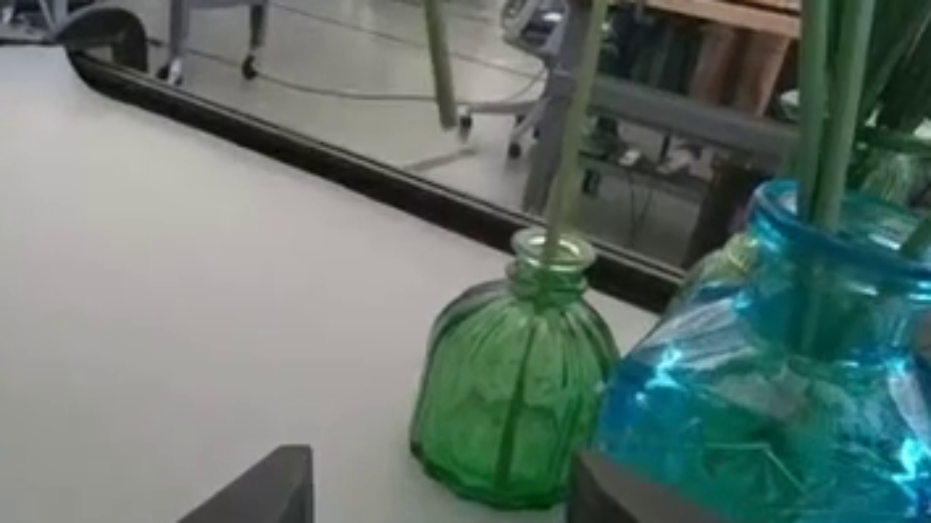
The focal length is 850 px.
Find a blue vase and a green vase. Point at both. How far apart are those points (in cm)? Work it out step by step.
Blue vase: at (779, 408), depth ~ 16.7 cm
Green vase: at (524, 353), depth ~ 25.9 cm
Offset in the image plane ~ 3.5 cm
Depth offset = 25.9 - 16.7 = 9.2 cm
Straight-line distance = sqrt(offset in the image plane**2 + depth offset**2) = sqrt(3.5**2 + 9.2**2) = 9.8 cm
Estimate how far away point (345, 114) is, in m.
3.940
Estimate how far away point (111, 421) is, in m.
0.280
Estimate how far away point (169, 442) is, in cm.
27.5
